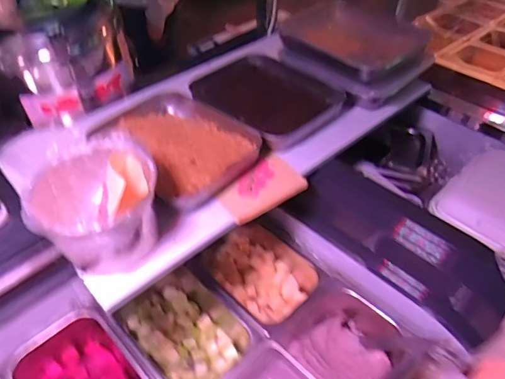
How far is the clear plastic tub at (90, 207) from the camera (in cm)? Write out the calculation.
Opposite edges: (92, 138), (92, 268)
Physical size ≈ 16.8 cm
Size in pixels = 268 - 138 = 130 px
Focal length ≈ 440 px
Distance = focal length × physical size / size in pixels = 440 × 16.8 / 130 = 56.9 cm
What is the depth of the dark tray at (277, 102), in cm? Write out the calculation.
Opposite edges: (190, 86), (345, 98)
Physical size ≈ 29.4 cm
Size in pixels = √((345 - 190)² + (98 - 86)²) = 155 px
Distance = focal length × physical size / size in pixels = 440 × 29.4 / 155 = 83.5 cm
